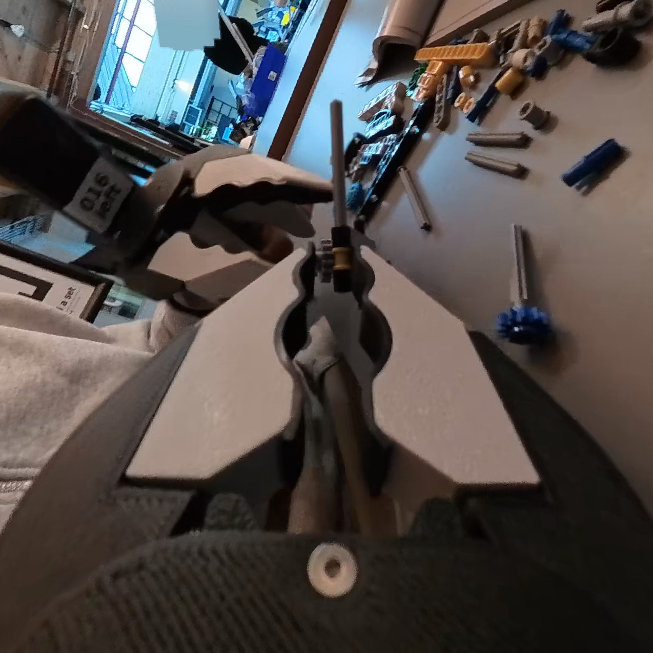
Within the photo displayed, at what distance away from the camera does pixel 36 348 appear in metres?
0.30

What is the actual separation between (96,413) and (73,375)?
0.25 meters

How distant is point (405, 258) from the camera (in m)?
0.20

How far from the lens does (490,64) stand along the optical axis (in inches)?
7.16

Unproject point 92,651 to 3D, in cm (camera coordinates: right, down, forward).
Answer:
(-2.4, 3.3, 4.8)

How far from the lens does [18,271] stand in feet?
2.41

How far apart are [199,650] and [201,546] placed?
0.034ft

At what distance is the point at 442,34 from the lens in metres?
0.24

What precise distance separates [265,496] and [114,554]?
2.7 centimetres

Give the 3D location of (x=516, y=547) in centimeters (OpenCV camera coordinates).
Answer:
(2.6, 2.9, 5.9)

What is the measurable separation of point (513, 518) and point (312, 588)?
0.03 m

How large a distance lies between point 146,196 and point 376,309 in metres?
0.21

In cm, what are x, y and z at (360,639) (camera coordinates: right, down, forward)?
(0.4, 3.3, 4.8)

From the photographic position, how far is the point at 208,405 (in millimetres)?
78

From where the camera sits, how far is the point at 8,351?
0.942ft

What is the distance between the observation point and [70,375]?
291mm

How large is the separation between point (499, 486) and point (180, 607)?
0.05 meters

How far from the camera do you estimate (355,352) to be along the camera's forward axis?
231mm
